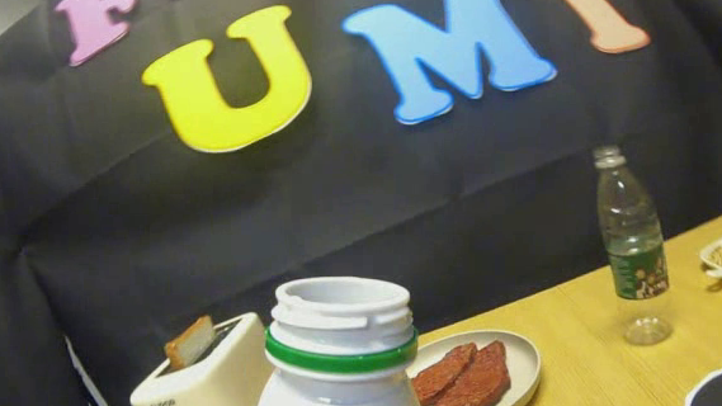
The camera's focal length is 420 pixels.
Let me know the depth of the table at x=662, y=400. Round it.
about 0.25 m
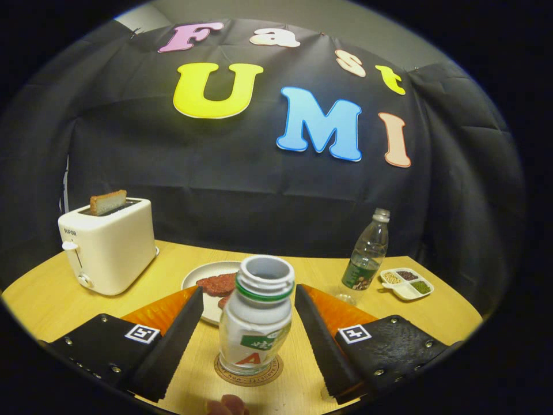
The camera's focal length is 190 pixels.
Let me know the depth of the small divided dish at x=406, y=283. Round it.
about 0.37 m
